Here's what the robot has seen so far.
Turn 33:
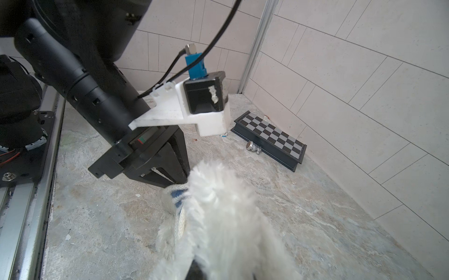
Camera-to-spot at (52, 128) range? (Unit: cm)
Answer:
36.6
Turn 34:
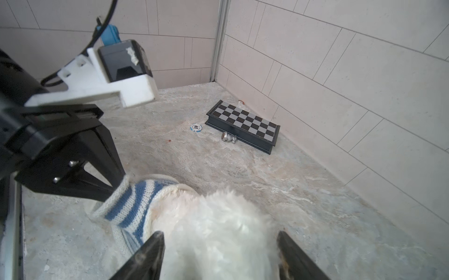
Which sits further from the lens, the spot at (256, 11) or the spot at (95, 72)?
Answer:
spot at (256, 11)
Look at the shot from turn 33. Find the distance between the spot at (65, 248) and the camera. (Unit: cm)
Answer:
23.5
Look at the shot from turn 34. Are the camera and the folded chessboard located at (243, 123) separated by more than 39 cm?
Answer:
Yes
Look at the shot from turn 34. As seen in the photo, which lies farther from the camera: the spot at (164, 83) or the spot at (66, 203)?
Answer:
spot at (164, 83)
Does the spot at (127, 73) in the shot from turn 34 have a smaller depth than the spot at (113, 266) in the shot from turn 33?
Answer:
Yes
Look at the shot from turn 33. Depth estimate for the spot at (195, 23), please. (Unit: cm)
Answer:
60.0
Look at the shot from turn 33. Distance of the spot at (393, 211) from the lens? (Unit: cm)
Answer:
44.0
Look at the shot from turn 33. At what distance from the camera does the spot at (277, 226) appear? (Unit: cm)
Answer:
35.5
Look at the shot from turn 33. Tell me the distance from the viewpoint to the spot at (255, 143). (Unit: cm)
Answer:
54.2
